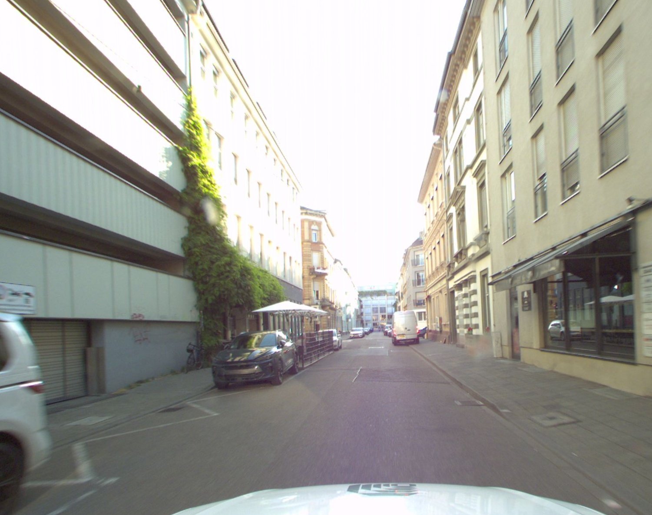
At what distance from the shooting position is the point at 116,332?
12307 millimetres

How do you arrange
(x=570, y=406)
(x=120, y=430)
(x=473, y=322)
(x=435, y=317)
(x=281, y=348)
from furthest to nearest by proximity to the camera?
(x=435, y=317), (x=473, y=322), (x=281, y=348), (x=120, y=430), (x=570, y=406)

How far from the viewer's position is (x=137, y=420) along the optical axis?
27.5 feet

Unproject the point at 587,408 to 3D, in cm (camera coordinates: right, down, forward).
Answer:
(430, 243, 621)

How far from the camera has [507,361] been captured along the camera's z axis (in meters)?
13.6

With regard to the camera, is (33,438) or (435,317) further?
(435,317)

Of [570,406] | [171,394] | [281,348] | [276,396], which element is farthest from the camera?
[281,348]

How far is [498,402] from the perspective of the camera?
7530 mm

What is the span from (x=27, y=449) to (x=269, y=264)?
85.2 ft

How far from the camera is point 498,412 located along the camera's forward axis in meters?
6.99

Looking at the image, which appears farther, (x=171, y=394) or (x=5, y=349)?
(x=171, y=394)

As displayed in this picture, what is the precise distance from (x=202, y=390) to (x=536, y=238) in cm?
1036

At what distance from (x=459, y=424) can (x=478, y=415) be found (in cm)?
103

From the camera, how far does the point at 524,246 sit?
1249 cm

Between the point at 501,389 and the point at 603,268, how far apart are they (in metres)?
4.07

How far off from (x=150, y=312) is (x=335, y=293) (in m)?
56.6

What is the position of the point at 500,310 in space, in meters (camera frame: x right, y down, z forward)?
(6.54, 1.93, 15.00)

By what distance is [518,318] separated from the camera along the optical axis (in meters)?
12.8

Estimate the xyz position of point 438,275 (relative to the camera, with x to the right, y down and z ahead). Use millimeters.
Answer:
(8660, 1354, 31749)

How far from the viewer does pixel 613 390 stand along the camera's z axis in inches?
285

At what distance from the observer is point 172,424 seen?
7.61 meters

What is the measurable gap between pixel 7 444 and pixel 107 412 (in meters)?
5.57
